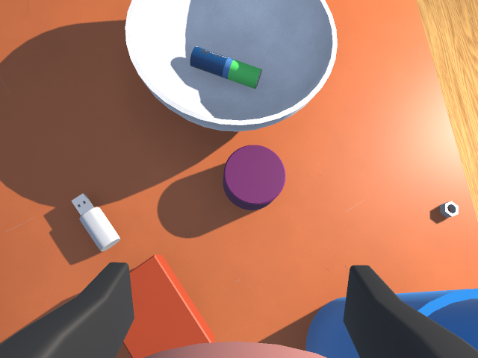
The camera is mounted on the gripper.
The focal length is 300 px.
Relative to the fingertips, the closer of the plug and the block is the block.
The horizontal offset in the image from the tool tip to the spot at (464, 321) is 9.8 centimeters to the right.
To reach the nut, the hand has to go right.
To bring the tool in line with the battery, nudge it left.
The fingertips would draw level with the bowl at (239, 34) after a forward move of 17.1 centimeters.
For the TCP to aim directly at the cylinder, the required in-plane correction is 0.8 centimeters to the right and 1.2 centimeters up.
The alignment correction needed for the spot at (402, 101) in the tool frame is 12.6 centimeters to the right and 5.5 centimeters up.
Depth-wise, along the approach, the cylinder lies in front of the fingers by 9.5 centimeters.
